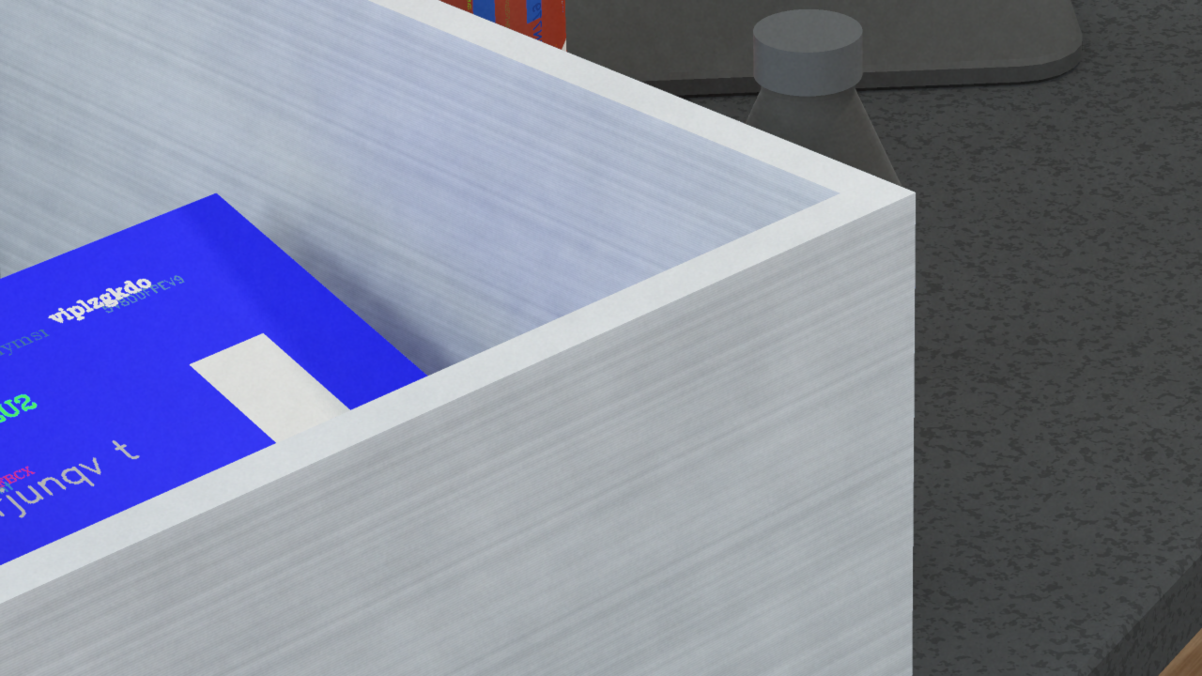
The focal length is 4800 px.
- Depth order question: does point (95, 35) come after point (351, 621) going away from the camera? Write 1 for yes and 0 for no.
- 1
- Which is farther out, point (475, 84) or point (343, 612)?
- Point (475, 84).
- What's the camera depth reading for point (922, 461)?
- About 1.45 metres.
